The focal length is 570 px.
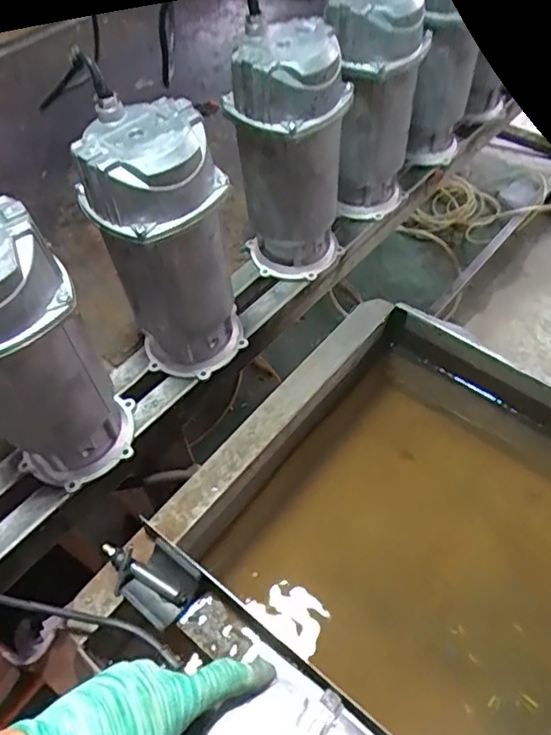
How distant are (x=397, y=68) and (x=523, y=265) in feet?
4.74

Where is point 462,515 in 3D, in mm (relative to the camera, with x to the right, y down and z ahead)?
(259, 204, 792)

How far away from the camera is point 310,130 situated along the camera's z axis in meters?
0.64

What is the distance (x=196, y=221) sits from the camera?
55.0 cm

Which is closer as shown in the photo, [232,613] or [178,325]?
[232,613]

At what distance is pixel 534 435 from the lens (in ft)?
2.62

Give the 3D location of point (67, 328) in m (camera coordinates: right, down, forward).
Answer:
(-0.180, -0.034, 0.497)

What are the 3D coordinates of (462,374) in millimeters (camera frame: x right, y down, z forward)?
(263, 10, 806)

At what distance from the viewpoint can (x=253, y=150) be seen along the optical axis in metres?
0.67

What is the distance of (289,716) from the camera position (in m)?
0.40

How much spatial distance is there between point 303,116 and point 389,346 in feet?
1.10

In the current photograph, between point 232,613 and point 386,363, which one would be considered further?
point 386,363

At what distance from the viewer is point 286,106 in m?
0.62

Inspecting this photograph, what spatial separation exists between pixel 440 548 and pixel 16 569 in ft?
1.73

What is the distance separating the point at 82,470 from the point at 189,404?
0.504 ft

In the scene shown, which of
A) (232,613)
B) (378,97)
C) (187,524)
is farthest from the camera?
(378,97)

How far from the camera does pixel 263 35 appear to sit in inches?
25.32

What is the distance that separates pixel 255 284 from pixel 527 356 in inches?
47.86

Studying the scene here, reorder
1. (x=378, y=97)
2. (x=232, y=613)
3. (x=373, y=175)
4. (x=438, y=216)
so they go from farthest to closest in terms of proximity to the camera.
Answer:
(x=438, y=216) → (x=373, y=175) → (x=378, y=97) → (x=232, y=613)

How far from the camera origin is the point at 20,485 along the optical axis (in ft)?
2.12

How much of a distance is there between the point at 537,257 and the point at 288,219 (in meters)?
1.54

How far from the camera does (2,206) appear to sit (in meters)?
0.47

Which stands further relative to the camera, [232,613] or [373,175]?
[373,175]
